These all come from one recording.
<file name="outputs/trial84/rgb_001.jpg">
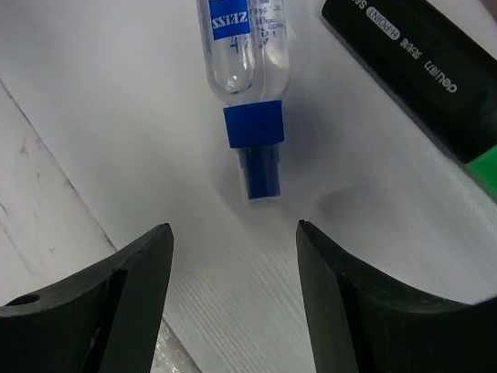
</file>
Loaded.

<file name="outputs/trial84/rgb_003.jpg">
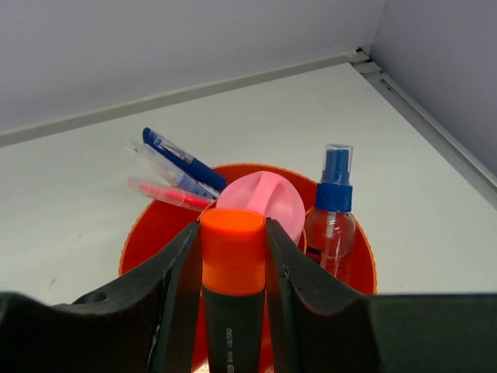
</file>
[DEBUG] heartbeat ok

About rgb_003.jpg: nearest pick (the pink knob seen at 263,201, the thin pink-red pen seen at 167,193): the pink knob
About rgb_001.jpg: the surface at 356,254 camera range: 15 centimeters
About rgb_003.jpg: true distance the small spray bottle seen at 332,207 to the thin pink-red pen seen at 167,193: 10 centimeters
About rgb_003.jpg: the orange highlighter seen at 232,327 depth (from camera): 14 centimeters
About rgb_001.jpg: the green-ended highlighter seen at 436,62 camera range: 11 centimeters
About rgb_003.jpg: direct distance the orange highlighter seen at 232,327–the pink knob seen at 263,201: 5 centimeters
